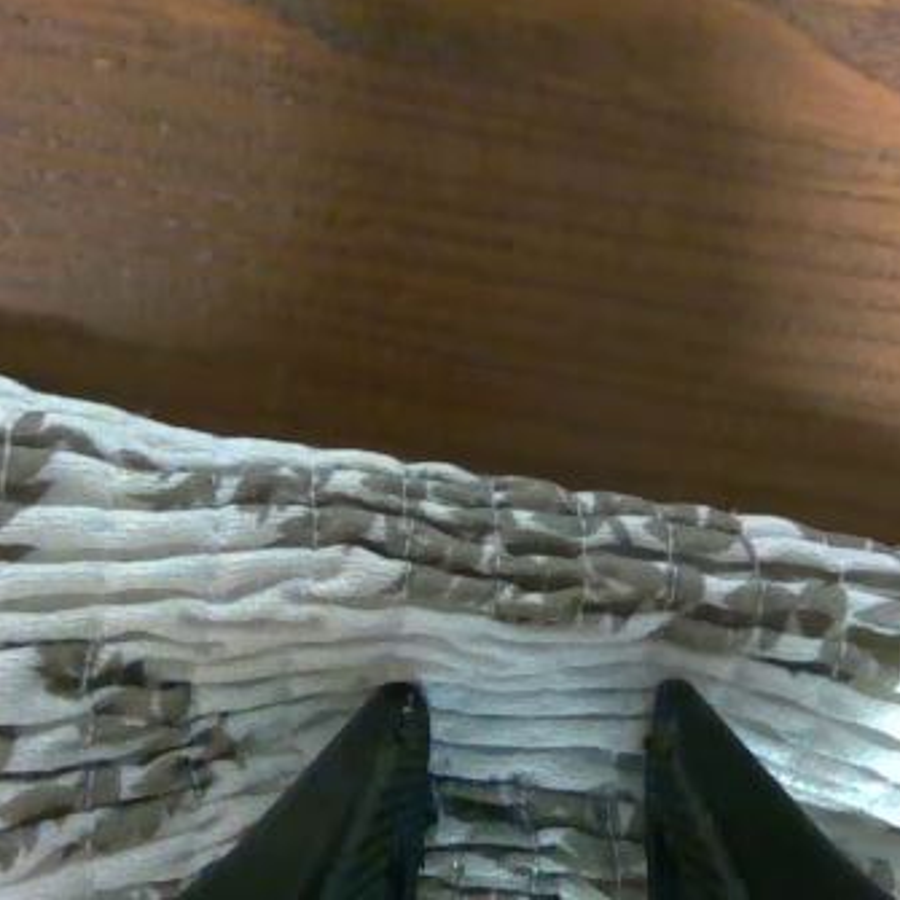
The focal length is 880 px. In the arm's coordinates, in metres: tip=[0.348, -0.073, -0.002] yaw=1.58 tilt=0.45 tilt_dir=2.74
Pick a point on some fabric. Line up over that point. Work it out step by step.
Fabric: at (38, 613)
Going straight down, the gripper lands at: (512, 726)
Error right in the image ~ -0.047 m
Error up in the image ~ 0.014 m
Image right, in the arm's axes = (cos(yaw), sin(yaw)) = (cos(1.58), sin(1.58)) = (-0.009, 1.000)
Image up, in the arm's axes = (-sin(yaw), cos(yaw)) = (-1.000, -0.009)
Move = error right * image right + error up * image up = -0.047 * (-0.009, 1.000) + 0.014 * (-1.000, -0.009) = (-0.014, -0.047) m
Target = tip + move = (0.348, -0.073) + (-0.014, -0.047) = (0.334, -0.120) m
Length of the move = sqrt((-0.014)**2 + (-0.047)**2) = 0.049 m
Lined up before the move (within 0.02 m)? 0.049 >= 0.02, so no
